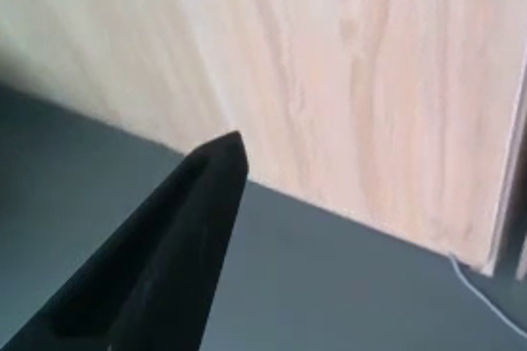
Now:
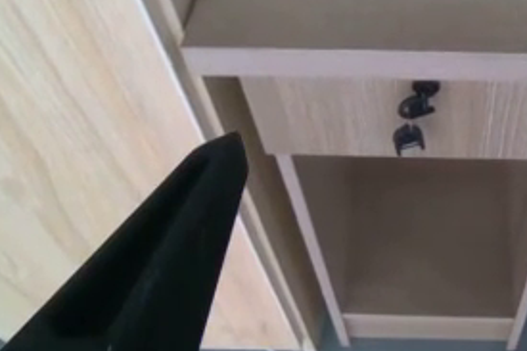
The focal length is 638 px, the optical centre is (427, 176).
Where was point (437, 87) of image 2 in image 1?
out of view
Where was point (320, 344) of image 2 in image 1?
[498, 269]
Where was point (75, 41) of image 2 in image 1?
out of view
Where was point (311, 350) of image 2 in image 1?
[489, 271]
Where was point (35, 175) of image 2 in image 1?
[373, 24]
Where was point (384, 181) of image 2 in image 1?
out of view
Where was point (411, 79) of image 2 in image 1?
out of view
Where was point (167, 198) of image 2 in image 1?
on the gripper
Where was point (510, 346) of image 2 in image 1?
out of view
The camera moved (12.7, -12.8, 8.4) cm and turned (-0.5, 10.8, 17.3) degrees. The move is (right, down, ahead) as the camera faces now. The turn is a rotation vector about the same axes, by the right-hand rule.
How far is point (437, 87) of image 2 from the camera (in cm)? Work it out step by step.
Same point in image 1: out of view, so can't triangulate
Estimated depth ~ 48.4 cm
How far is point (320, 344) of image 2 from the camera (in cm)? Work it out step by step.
Same point in image 1: (498, 269)
Lens distortion: small
Corrected for the turn = (498, 269) rotated by (0.5, -10.8, -17.3) degrees = (403, 256)
Disparity in y = 256 - 344 = -88 px
Pixels from centre = 256 - 176 = 80 px
Depth = (focal length * move down - pixels from centre * move ahead) / disparity = (638 * (-12.8) - 80 * 8.4) / (-88) = (-8166.4 - 672) / (-88) = -8838.4 / (-88) = 100.4 cm
